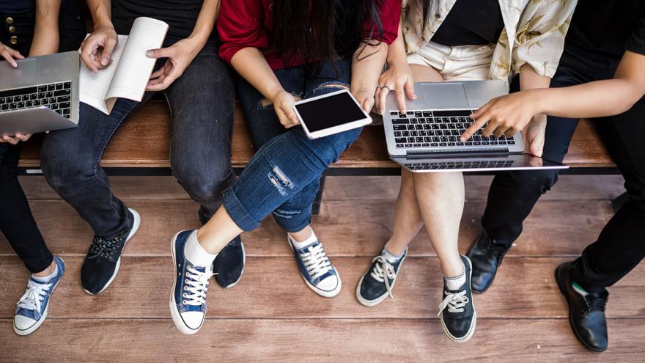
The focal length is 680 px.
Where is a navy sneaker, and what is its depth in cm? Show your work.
Location: (188, 288)
Endpoints: (183, 231), (191, 334)
Apparent size = √((191 - 183)² + (334 - 231)²) = 103 px
True size ≈ 24.2 cm
Distance from the camera = focal length × true size / apparent size = 680 × 24.2 / 103 = 159.8 cm
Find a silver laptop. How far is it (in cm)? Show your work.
Location: (446, 127)
Endpoints: (383, 114), (566, 167)
Apparent size = √((566 - 383)² + (167 - 114)²) = 191 px
True size ≈ 44.3 cm
Distance from the camera = focal length × true size / apparent size = 680 × 44.3 / 191 = 157.7 cm
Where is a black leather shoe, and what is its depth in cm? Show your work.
Location: (585, 312)
Endpoints: (561, 264), (604, 350)
Apparent size = √((604 - 561)² + (350 - 264)²) = 96 px
True size ≈ 25.0 cm
Distance from the camera = focal length × true size / apparent size = 680 × 25.0 / 96 = 177.1 cm
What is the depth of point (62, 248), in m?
1.877
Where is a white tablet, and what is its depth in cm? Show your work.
Location: (330, 114)
Endpoints: (297, 116), (366, 113)
Apparent size = √((366 - 297)² + (116 - 113)²) = 69 px
True size ≈ 14.9 cm
Distance from the camera = focal length × true size / apparent size = 680 × 14.9 / 69 = 146.8 cm
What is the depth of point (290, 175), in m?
1.488
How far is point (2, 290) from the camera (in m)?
1.785
